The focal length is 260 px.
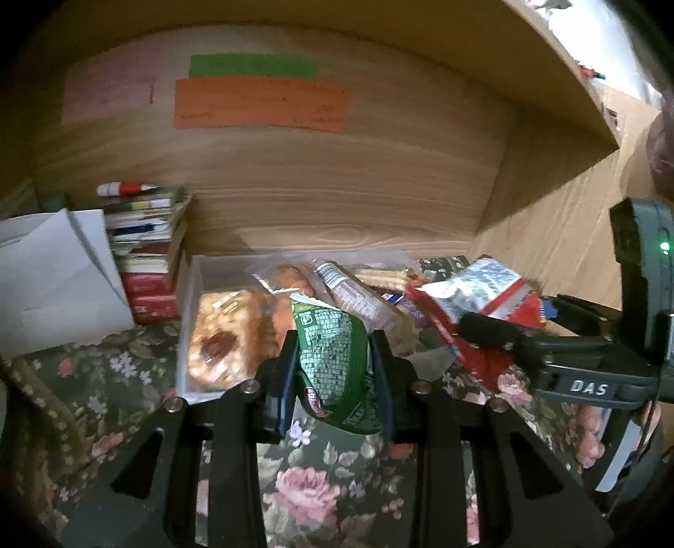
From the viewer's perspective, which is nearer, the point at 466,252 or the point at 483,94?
the point at 483,94

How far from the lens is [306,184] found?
31.7cm

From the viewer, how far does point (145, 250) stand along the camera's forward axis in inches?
7.70

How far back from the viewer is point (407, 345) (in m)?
0.187

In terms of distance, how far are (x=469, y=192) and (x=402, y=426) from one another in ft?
1.450

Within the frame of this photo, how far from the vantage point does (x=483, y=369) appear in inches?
5.07

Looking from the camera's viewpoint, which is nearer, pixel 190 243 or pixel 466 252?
pixel 190 243

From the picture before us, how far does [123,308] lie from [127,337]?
0.036m

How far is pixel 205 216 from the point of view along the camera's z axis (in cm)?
29.6

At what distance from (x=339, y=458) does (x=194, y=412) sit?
16.1 centimetres

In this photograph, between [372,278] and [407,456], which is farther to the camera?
[372,278]

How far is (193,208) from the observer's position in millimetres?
285

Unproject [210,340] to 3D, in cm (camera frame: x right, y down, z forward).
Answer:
(-8.3, 4.4, 15.3)

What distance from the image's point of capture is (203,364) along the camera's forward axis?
0.468 feet

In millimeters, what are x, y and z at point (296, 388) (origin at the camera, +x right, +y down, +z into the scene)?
(-15, 44, 92)

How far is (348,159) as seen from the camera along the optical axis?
0.313 metres

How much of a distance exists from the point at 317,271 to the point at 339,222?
145mm

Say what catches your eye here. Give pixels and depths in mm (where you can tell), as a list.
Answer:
- green snack packet (332, 362): 98 mm
- clear plastic bin (189, 304)
- red bag (476, 295): 149 mm
- wooden cubby (337, 190): 335 mm
